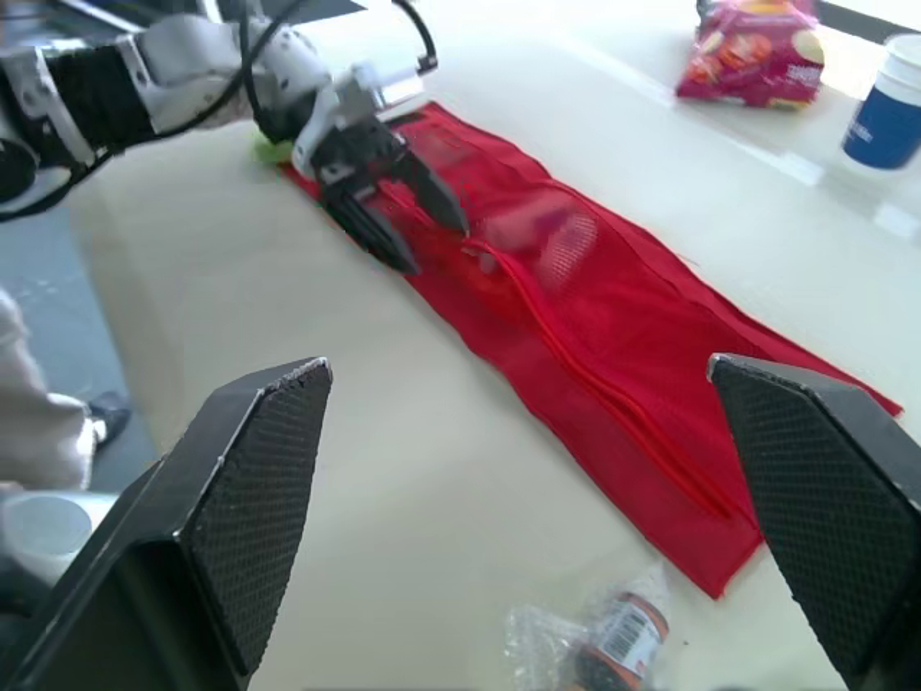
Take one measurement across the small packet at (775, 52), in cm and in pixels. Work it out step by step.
Physical size ≈ 12.7 cm
Opposite edges: (694, 47), (823, 55)
Size in pixels = √((823 - 694)² + (55 - 47)²) = 129 px
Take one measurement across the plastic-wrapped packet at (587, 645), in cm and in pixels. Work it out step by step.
Physical size ≈ 7.5 cm
Opposite edges: (514, 669), (666, 621)
Size in pixels = √((666 - 514)² + (669 - 621)²) = 159 px
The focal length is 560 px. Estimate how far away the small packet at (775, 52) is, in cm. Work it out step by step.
Distance from the camera = focal length × physical size / size in pixels = 560 × 12.7 / 129 = 55.1 cm
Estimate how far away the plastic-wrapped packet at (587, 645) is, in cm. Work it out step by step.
Distance from the camera = focal length × physical size / size in pixels = 560 × 7.5 / 159 = 26.4 cm
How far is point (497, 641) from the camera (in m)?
0.253
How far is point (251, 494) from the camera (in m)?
0.069
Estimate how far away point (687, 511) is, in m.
0.291
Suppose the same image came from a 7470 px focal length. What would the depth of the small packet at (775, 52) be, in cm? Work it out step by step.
Distance from the camera = focal length × physical size / size in pixels = 7470 × 12.7 / 129 = 735.4 cm
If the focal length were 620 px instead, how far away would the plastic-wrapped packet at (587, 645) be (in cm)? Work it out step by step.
Distance from the camera = focal length × physical size / size in pixels = 620 × 7.5 / 159 = 29.2 cm
